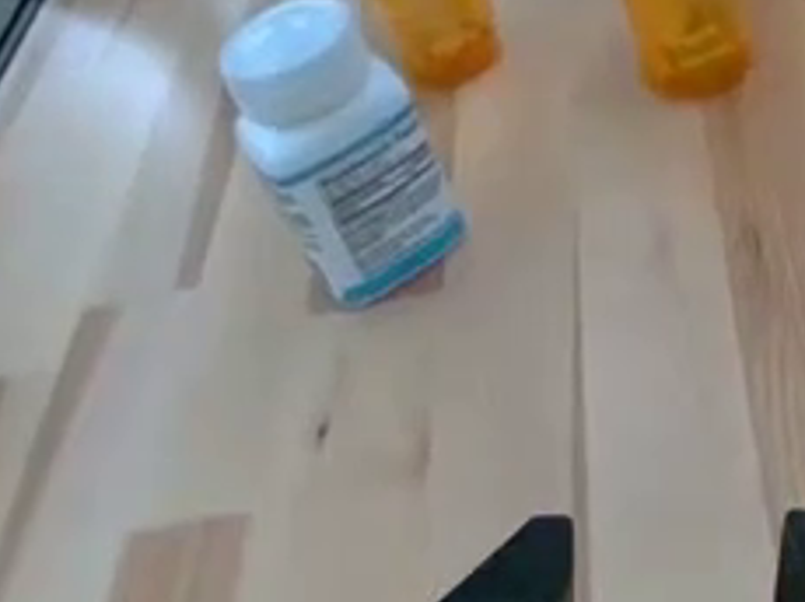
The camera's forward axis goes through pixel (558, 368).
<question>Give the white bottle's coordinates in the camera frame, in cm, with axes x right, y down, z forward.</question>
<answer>(-6.4, -6.6, 32.1)</answer>
